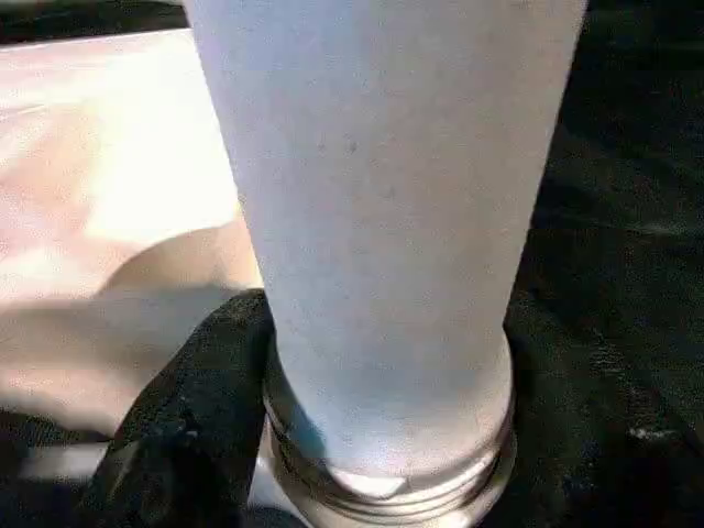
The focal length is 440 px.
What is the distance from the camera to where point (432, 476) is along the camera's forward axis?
7.6 centimetres

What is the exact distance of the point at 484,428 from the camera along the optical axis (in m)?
0.07

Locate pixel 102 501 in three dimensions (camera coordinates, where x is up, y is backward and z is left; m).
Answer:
(-0.031, -0.057, 0.033)

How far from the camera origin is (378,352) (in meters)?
0.06

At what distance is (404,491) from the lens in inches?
3.02

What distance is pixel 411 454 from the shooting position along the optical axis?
0.07m

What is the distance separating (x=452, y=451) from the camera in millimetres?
75

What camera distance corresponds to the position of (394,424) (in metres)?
0.07

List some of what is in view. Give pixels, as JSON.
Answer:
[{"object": "leg", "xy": [384, 219]}]

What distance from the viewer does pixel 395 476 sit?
76 mm
